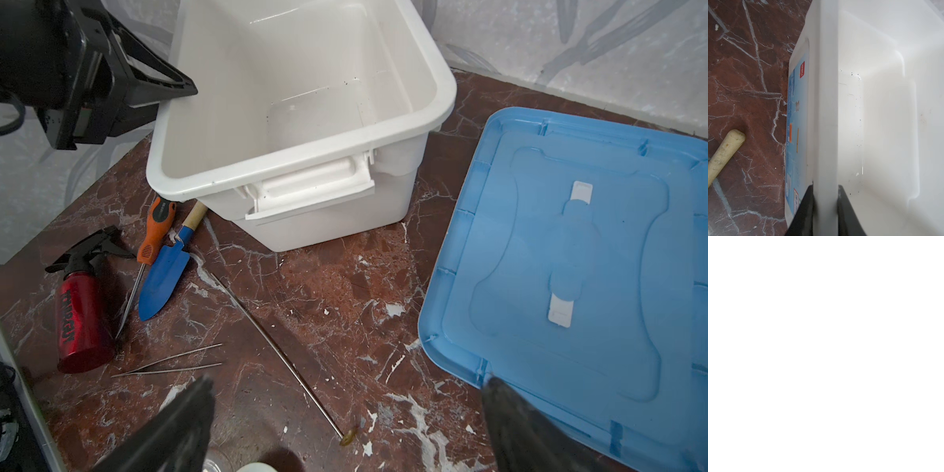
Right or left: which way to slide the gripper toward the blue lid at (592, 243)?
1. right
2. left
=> 1
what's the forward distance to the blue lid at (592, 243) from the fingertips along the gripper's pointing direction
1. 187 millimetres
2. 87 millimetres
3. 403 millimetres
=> 1
